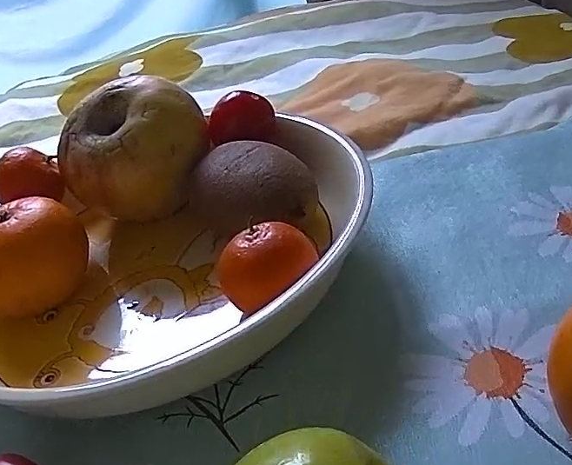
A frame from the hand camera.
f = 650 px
**Question:** From this vantage point, how far off is the spot at pixel [285, 199]?
1. 259 mm 2. 152 mm 3. 90 mm
**Answer:** 1.

**Question:** Camera distance of the spot at pixel [481, 285]?
1. 240 mm 2. 116 mm
**Answer:** 1.

**Question:** Range to the spot at pixel [461, 300]?
1. 50 mm 2. 109 mm 3. 235 mm
**Answer:** 3.

**Question:** As seen in the photo, which lies farther from the camera: the spot at pixel [242, 190] or the spot at pixel [235, 395]?
1. the spot at pixel [242, 190] 2. the spot at pixel [235, 395]
**Answer:** 1.

**Question:** what is distance of the spot at pixel [75, 13] to the camera
1. 2042 mm 2. 1452 mm
**Answer:** 2.

**Question:** Quick one: depth of the spot at pixel [98, 188]?
1. 281 mm 2. 806 mm 3. 476 mm
**Answer:** 1.

